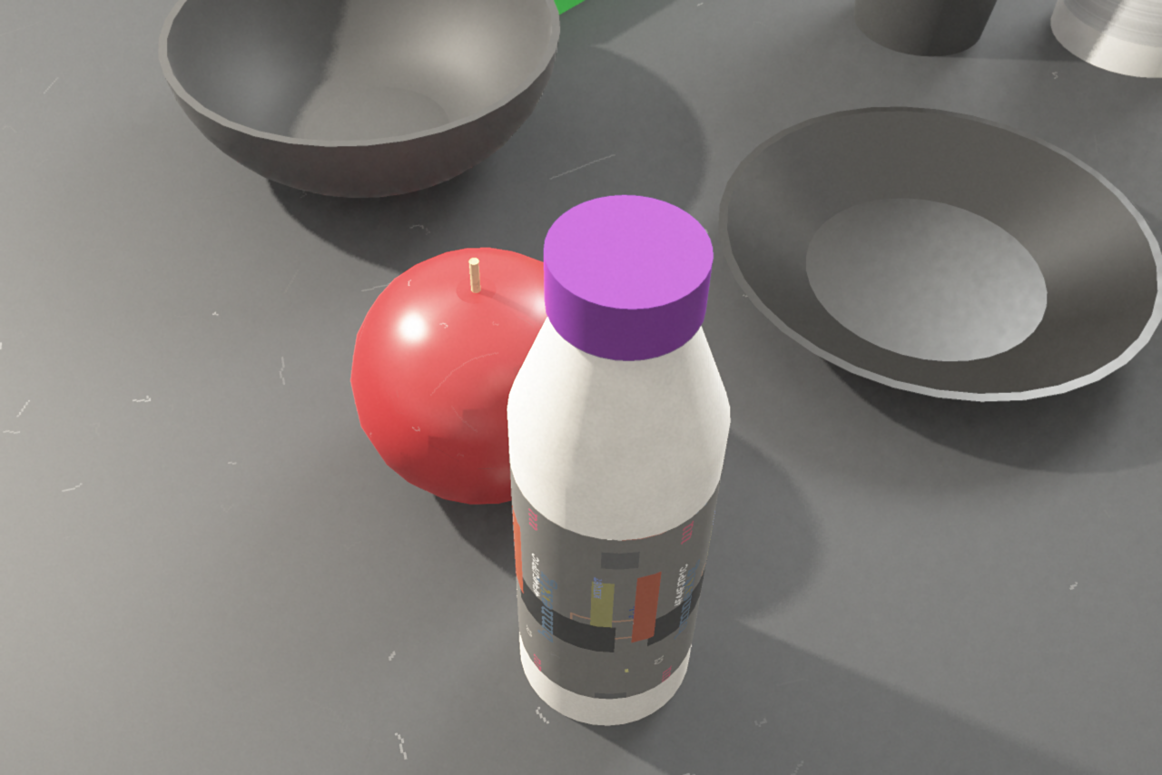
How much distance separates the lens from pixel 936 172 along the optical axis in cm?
43.3

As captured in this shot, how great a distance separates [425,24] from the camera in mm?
481

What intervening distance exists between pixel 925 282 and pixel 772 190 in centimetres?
6.4

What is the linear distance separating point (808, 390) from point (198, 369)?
19.9 cm

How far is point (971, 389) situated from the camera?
0.347 m

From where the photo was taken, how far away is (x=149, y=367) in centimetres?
37.5

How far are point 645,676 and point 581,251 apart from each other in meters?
0.122

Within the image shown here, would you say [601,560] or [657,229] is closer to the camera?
[657,229]

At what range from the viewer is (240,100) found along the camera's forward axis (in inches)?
17.66

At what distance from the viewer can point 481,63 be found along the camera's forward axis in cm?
47.0

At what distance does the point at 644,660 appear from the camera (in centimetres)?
27.2

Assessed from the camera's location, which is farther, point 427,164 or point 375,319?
point 427,164

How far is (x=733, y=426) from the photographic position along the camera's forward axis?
36.2 cm

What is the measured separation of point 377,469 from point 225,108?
0.176 metres

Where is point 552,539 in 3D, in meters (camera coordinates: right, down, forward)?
(-0.006, 0.032, 0.239)

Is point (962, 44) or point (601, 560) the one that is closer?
point (601, 560)

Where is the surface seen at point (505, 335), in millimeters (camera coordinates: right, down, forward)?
(-20, -13, 296)
